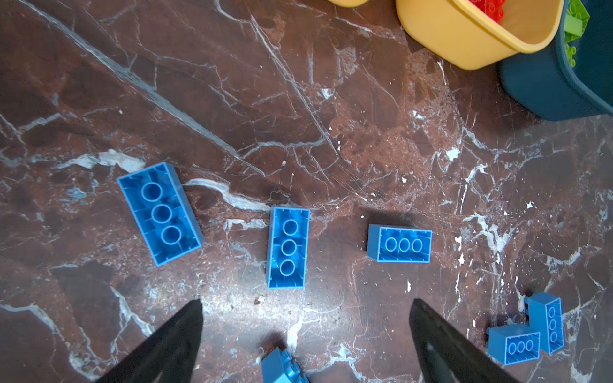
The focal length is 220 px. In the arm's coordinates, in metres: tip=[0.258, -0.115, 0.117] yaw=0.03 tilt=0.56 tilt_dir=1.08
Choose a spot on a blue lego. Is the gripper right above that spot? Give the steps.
Blue lego: pixel (152, 188)
Where the gripper would land: (270, 257)
Offset right in the picture ≈ -0.086 m
Offset up in the picture ≈ 0.055 m
Picture right, in the arm's axes = (cos(yaw), sin(yaw)) = (cos(0.03), sin(0.03)) = (1.000, 0.030)
Picture up, in the arm's axes = (-sin(yaw), cos(yaw)) = (-0.030, 1.000)
Move = offset right * picture right + offset up * picture up = -0.086 * (1.000, 0.030) + 0.055 * (-0.030, 1.000) = (-0.088, 0.052) m
Target = tip + move = (0.258, -0.115) + (-0.088, 0.052) = (0.170, -0.063) m
Length of the move = sqrt((-0.088)^2 + 0.052^2) = 0.102 m
Lined up (within 0.02 m)? 0.102 >= 0.02, so no
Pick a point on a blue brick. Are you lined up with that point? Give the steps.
Blue brick: pixel (397, 244)
Where the gripper would land: (270, 257)
Offset right in the picture ≈ 0.126 m
Offset up in the picture ≈ 0.003 m
Picture right, in the arm's axes = (cos(yaw), sin(yaw)) = (cos(0.03), sin(0.03)) = (1.000, 0.030)
Picture up, in the arm's axes = (-sin(yaw), cos(yaw)) = (-0.030, 1.000)
Move = offset right * picture right + offset up * picture up = 0.126 * (1.000, 0.030) + 0.003 * (-0.030, 1.000) = (0.126, 0.007) m
Target = tip + move = (0.258, -0.115) + (0.126, 0.007) = (0.384, -0.108) m
Length of the move = sqrt(0.126^2 + 0.007^2) = 0.126 m
Lined up (within 0.02 m)? 0.126 >= 0.02, so no
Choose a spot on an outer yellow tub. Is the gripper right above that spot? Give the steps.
Outer yellow tub: pixel (452, 28)
Where the gripper would land: (270, 257)
Offset right in the picture ≈ 0.170 m
Offset up in the picture ≈ 0.198 m
Picture right, in the arm's axes = (cos(yaw), sin(yaw)) = (cos(0.03), sin(0.03)) = (1.000, 0.030)
Picture up, in the arm's axes = (-sin(yaw), cos(yaw)) = (-0.030, 1.000)
Move = offset right * picture right + offset up * picture up = 0.170 * (1.000, 0.030) + 0.198 * (-0.030, 1.000) = (0.164, 0.203) m
Target = tip + move = (0.258, -0.115) + (0.164, 0.203) = (0.422, 0.088) m
Length of the move = sqrt(0.164^2 + 0.203^2) = 0.261 m
Lined up (within 0.02 m)? 0.261 >= 0.02, so no
